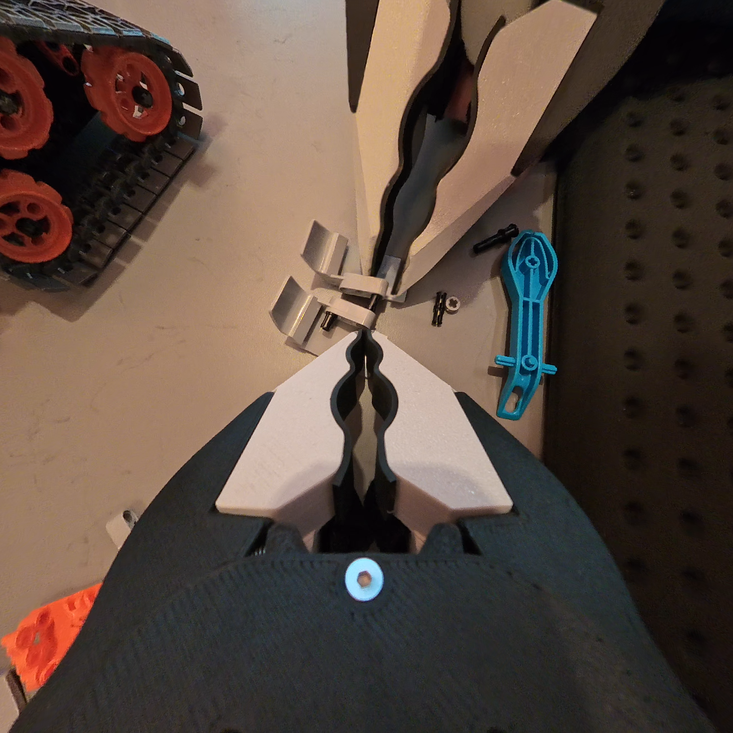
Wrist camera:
Of point <399, 185> and the tracked vehicle @ <75, 159>, the camera is farther from the tracked vehicle @ <75, 159>.
The camera's distance to the dark dimpled mat @ <650, 357> comes out to 14cm.
The bench @ <222, 396> is at a depth of 15cm.
From the lens, point <212, 466> is about 7cm away.
